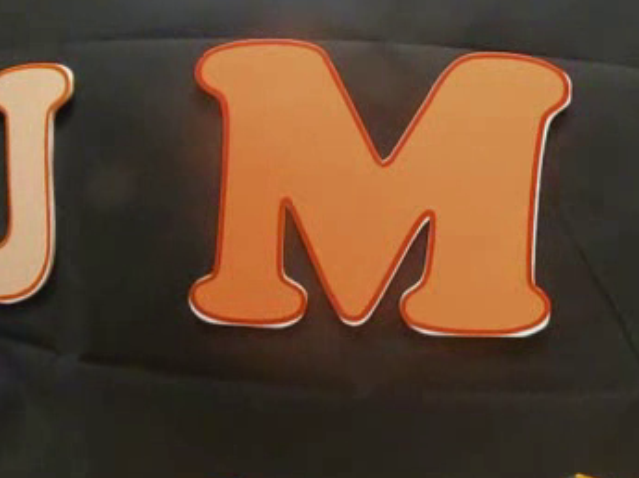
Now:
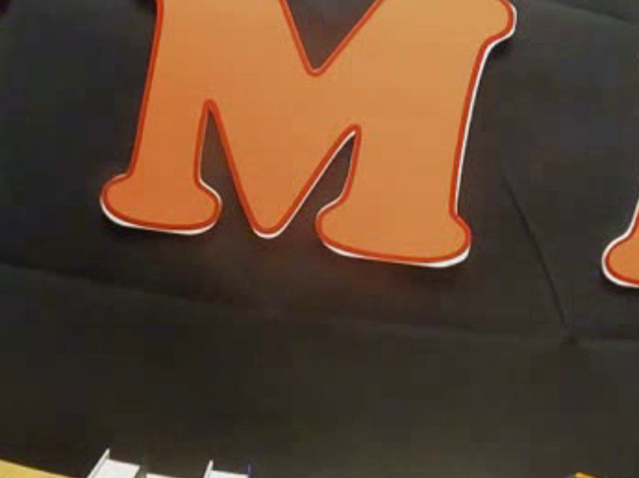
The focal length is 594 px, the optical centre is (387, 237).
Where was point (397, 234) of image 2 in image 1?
[479, 310]
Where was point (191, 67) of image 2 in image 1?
[263, 167]
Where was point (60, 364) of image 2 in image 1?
[163, 451]
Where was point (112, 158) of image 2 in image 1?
[195, 259]
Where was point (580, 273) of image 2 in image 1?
out of view
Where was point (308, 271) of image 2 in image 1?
[397, 351]
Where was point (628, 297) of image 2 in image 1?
out of view
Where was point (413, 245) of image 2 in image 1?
[496, 318]
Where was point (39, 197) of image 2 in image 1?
[126, 298]
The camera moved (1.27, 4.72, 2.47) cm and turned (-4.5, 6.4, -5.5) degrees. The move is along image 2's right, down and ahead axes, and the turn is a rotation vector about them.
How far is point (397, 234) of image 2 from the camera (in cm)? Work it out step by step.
In image 1: (479, 310)
Lens distortion: too large to triangulate
Estimated depth ~ 60.9 cm
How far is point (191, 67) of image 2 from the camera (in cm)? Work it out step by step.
In image 1: (263, 167)
Lens distortion: too large to triangulate
Estimated depth ~ 54.9 cm
